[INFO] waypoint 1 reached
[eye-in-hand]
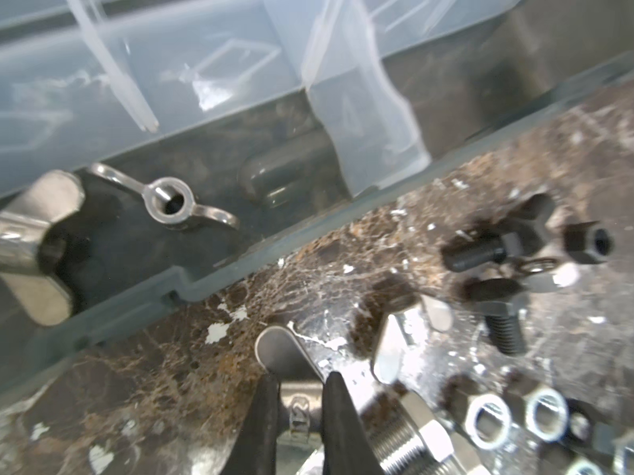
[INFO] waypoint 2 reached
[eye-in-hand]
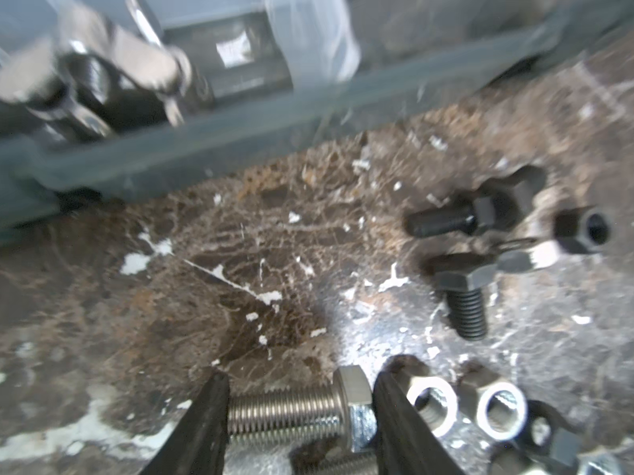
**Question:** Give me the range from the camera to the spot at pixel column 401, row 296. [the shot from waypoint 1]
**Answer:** About 137 millimeters.

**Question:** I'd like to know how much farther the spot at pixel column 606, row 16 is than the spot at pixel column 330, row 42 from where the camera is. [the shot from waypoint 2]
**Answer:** The gap is 26 millimeters.

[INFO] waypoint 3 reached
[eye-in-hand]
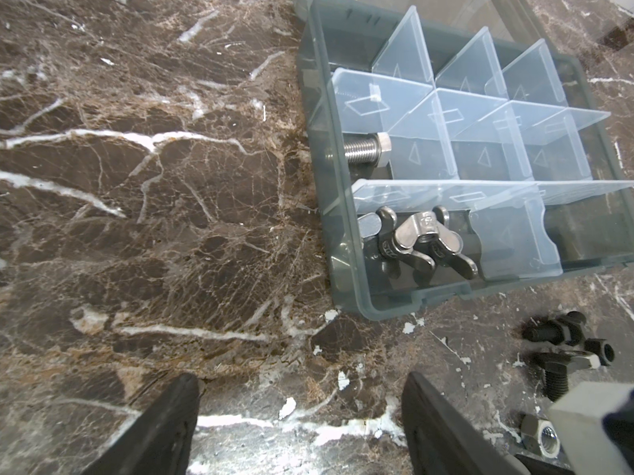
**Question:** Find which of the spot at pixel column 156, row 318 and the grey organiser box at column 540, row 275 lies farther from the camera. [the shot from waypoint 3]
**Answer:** The grey organiser box at column 540, row 275, it's more distant.

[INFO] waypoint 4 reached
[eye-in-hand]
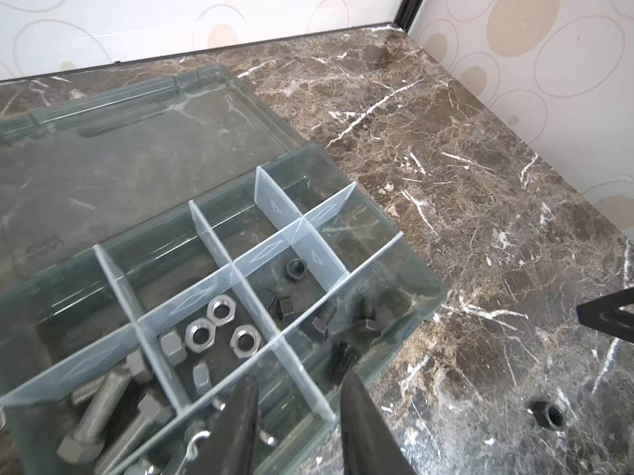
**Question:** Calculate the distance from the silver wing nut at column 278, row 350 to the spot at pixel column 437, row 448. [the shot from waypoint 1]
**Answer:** It comes to 79 millimeters.

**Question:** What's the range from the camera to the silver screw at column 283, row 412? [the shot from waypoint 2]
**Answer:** About 92 millimeters from the camera.

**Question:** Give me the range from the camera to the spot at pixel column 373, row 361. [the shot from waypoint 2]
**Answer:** It's 124 millimeters away.

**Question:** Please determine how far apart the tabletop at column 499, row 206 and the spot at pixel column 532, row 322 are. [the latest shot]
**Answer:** About 152 millimeters apart.

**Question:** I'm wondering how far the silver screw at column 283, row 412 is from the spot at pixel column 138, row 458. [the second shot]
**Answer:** Roughly 65 millimeters.

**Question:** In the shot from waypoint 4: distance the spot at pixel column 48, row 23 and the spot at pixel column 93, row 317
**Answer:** Around 351 millimeters.

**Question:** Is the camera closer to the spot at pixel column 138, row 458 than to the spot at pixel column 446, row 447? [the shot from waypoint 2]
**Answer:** yes

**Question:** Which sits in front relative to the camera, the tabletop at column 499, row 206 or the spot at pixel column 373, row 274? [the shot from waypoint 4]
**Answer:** I'd say the spot at pixel column 373, row 274.

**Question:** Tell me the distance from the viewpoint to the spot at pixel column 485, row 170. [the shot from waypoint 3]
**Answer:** 233 millimeters from the camera.

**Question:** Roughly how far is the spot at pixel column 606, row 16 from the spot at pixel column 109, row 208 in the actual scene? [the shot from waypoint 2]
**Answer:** approx 190 millimeters

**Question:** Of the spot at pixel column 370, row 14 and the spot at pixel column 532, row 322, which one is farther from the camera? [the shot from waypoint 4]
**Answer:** My answer is the spot at pixel column 370, row 14.

